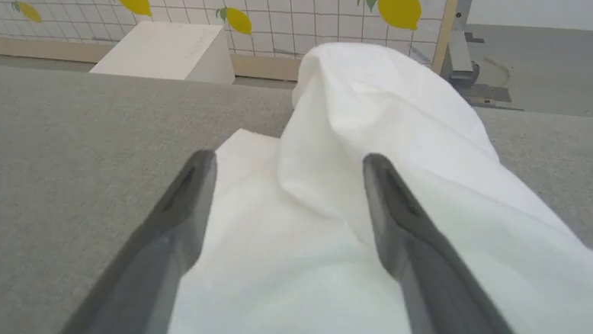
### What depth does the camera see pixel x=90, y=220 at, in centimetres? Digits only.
22.9

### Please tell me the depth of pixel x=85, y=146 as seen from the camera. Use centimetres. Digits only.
27.7

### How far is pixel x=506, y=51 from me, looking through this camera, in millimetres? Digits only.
917

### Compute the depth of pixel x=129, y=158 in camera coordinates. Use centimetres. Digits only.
26.6

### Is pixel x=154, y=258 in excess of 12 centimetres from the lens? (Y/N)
N

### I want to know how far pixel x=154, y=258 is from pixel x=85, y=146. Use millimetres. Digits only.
240

